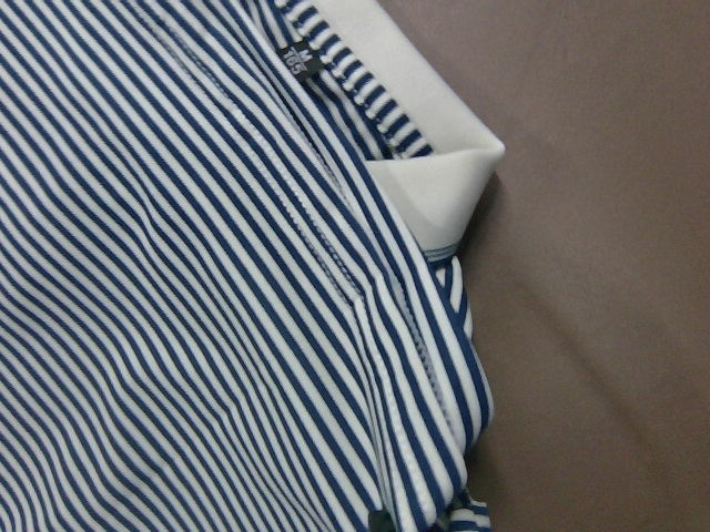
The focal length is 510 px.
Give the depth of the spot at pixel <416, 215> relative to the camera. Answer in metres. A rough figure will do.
Somewhere near 0.18 m.

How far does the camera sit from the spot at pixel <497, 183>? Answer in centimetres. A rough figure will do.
19 cm, roughly.

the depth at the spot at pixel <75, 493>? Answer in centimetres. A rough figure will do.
23 cm from the camera.

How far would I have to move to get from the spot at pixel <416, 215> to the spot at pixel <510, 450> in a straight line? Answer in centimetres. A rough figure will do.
It's about 10 cm.

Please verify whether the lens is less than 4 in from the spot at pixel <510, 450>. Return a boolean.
false

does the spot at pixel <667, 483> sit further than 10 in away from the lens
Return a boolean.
false

